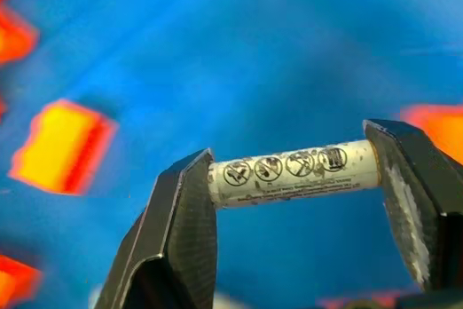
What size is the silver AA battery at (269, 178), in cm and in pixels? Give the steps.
True span ≈ 4.5 cm
Edge pixels: (210, 187), (376, 162)
Apparent span = sqrt((376 - 210)^2 + (187 - 162)^2) = 168 px
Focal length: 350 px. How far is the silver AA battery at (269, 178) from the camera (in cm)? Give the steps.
Depth = focal length * true span / apparent span = 350 * 4.5 / 168 = 9.4 cm
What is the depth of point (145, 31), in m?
0.158
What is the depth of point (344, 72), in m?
0.148
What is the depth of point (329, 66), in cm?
14.9
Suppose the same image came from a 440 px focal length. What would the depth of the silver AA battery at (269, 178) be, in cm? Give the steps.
Depth = focal length * true span / apparent span = 440 * 4.5 / 168 = 11.8 cm
